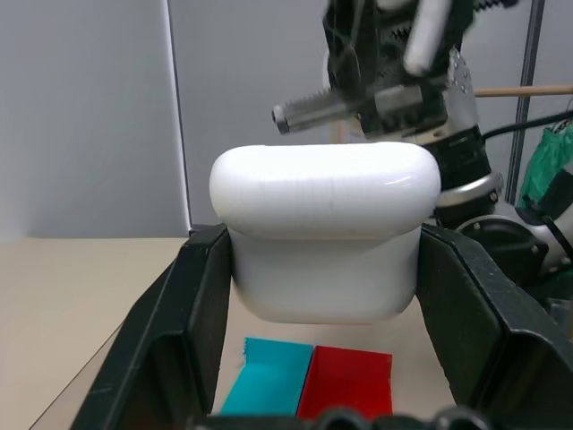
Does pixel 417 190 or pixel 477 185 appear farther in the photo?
pixel 477 185

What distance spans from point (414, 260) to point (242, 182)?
0.157 ft

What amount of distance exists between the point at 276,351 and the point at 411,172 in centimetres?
30.3

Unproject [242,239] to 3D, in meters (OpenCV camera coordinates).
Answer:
(-0.011, 0.006, 0.089)

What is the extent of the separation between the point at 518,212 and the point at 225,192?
29.4 centimetres

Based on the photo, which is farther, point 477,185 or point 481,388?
point 477,185

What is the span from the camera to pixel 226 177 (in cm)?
7.8

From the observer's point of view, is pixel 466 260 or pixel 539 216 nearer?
pixel 466 260

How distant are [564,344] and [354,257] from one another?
0.043 meters

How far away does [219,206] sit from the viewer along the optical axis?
0.080 m

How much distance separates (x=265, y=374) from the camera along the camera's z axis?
0.336 meters

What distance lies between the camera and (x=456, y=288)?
0.072m

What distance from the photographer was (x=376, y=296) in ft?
0.295

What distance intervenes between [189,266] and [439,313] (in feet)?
0.187

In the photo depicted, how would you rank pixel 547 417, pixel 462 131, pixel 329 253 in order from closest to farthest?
pixel 547 417 → pixel 329 253 → pixel 462 131

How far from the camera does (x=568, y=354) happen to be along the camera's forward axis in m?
0.056

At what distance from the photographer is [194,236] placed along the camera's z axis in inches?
3.56

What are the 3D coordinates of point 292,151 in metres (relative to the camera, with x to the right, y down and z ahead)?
(0.001, -0.015, 0.079)

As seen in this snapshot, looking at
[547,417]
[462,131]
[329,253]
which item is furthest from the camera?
[462,131]

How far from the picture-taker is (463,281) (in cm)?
6.9

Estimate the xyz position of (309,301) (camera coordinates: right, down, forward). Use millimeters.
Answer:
(6, 22, 92)

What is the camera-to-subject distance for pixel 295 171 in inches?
3.00
